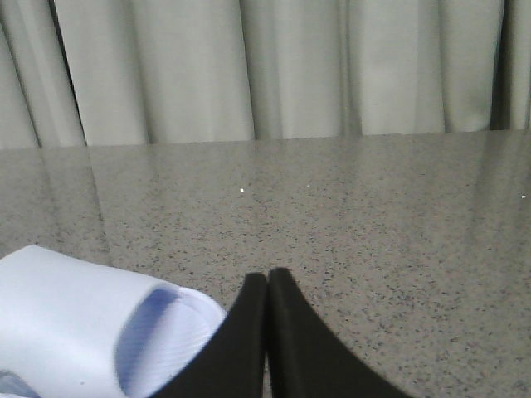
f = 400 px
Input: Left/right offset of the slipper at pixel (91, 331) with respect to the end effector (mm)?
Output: 80 mm to the left, roughly.
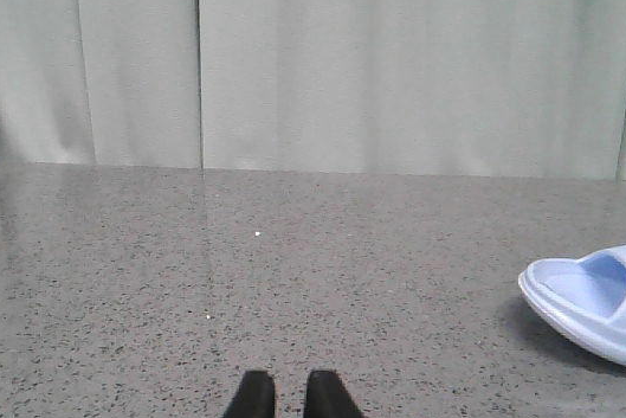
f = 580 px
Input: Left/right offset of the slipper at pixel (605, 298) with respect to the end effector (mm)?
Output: 165 mm to the right, roughly.
